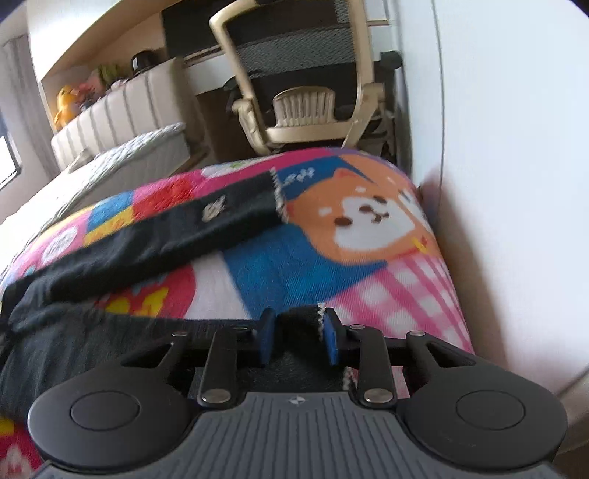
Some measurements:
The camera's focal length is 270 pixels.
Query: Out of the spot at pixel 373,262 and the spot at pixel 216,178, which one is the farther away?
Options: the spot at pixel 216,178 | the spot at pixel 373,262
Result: the spot at pixel 216,178
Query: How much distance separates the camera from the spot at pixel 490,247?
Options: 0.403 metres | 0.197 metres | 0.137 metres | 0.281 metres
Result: 0.197 metres
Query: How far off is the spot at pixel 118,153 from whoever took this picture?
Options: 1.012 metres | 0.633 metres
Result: 1.012 metres
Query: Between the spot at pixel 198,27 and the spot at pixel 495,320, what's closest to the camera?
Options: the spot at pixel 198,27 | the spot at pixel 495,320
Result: the spot at pixel 495,320
